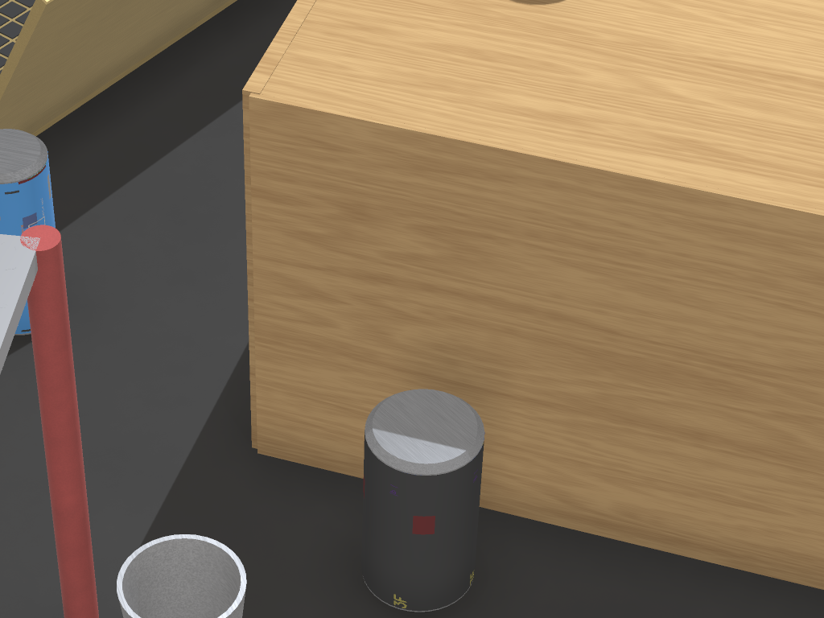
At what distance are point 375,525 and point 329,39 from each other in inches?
10.68

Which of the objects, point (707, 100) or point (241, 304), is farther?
point (241, 304)

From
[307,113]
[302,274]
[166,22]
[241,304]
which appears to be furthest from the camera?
[166,22]

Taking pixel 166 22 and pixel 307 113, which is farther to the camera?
pixel 166 22

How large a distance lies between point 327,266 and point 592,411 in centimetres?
17.1

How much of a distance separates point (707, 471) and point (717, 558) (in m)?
0.071

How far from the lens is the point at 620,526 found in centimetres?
130.7

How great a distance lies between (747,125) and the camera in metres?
1.171

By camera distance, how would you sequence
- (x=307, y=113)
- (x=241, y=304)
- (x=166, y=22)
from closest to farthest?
(x=307, y=113) < (x=241, y=304) < (x=166, y=22)

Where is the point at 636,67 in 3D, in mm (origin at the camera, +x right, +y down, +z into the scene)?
(123, -132, 1207)

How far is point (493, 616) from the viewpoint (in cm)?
126.8

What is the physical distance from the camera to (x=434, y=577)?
124.5 cm

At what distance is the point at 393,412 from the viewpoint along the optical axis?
1216mm

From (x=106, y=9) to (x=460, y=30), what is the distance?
1.113ft

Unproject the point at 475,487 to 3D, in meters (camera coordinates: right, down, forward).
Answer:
(0.035, 0.099, 1.219)

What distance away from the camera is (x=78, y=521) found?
1.167m

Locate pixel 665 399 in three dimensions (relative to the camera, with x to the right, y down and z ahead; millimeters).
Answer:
(141, 51, 1230)

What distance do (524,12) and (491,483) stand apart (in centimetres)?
28.1

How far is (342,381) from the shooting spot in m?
1.297

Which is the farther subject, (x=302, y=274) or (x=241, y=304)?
(x=241, y=304)

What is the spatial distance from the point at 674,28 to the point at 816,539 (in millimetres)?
303

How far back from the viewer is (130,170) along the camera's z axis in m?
1.563

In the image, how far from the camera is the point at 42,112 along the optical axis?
155.5 cm
